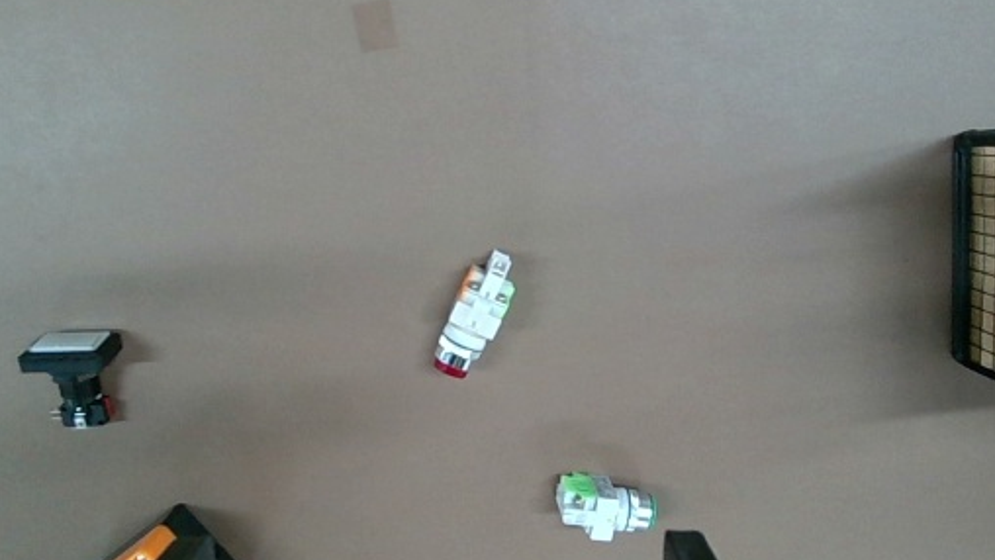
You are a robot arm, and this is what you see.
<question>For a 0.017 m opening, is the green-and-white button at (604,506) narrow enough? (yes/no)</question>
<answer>No.</answer>
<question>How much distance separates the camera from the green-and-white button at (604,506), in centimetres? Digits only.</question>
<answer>48.8</answer>
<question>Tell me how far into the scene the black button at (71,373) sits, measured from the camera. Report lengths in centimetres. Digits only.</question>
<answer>46.2</answer>
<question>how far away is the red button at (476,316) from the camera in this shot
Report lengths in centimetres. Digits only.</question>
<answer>46.4</answer>
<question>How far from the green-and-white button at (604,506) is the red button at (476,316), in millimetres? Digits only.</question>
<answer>150</answer>
